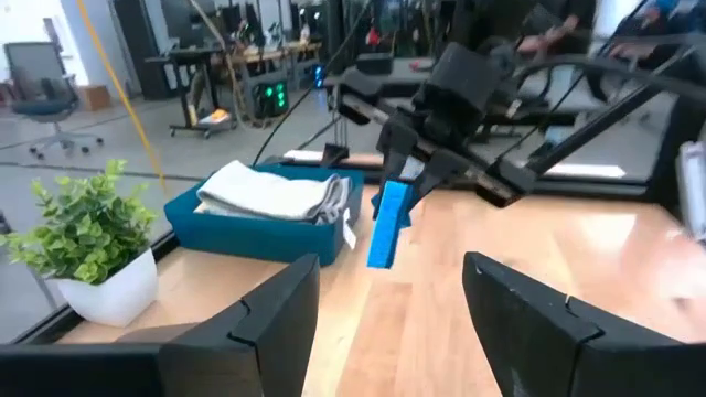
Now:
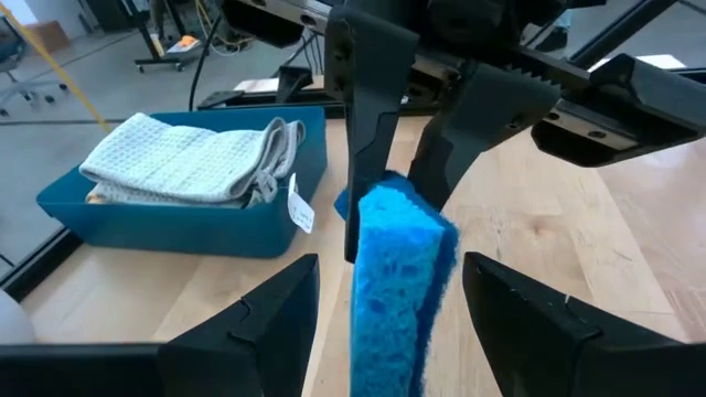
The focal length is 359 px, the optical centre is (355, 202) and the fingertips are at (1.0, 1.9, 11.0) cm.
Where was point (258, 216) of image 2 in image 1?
[322, 232]
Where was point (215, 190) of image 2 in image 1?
[296, 212]
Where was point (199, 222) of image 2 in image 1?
[277, 234]
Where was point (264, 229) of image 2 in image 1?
[323, 243]
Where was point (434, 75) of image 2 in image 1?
[428, 153]
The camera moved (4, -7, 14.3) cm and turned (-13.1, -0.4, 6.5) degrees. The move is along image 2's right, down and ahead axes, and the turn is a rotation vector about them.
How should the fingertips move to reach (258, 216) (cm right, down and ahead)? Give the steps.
Same point in image 1: (322, 232)
Lens distortion: small
Corrected for the turn = (322, 232) rotated by (13.1, 0.4, -6.5) degrees = (323, 153)
Shift in x = 323 - 258 = 65 px
Pixels from centre = 323 - 355 = -32 px
Depth = (focal length * move right - pixels from centre * move ahead) / shift = (359 * 4 - (-32) * 14.3) / 65 = (1436 - (-457.6)) / 65 = 1893.6 / 65 = 29.1 cm
Right of the camera = (x - centre x) * depth / focal length = (258 - 355) * 29.1 / 359 = -7.9 cm
Down from the camera = (y - centre y) * depth / focal length = (216 - 202) * 29.1 / 359 = 1.1 cm
From the fingertips = (right, down, depth) - fingertips = (-7.9, 1.1, 29.1) - (1.0, 1.9, 11.0) = (-8.9, -0.8, 18.1) cm
Between the fingers? no
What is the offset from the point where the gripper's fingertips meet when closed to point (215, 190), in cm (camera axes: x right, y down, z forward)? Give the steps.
Same point in image 1: (296, 212)
Lens distortion: small
Corrected for the turn = (296, 212) rotated by (13.1, 0.4, -6.5) degrees = (294, 136)
Shift in x = 294 - 215 = 79 px
Pixels from centre = 294 - 355 = -61 px
Depth = (focal length * move right - pixels from centre * move ahead) / shift = (359 * 4 - (-61) * 14.3) / 79 = (1436 - (-872.3)) / 79 = 2308.3 / 79 = 29.2 cm
Right of the camera = (x - centre x) * depth / focal length = (215 - 355) * 29.2 / 359 = -11.4 cm
Down from the camera = (y - centre y) * depth / focal length = (190 - 202) * 29.2 / 359 = -1.0 cm
From the fingertips = (right, down, depth) - fingertips = (-11.4, -1.0, 29.2) - (1.0, 1.9, 11.0) = (-12.4, -2.9, 18.2) cm
Between the fingers? no
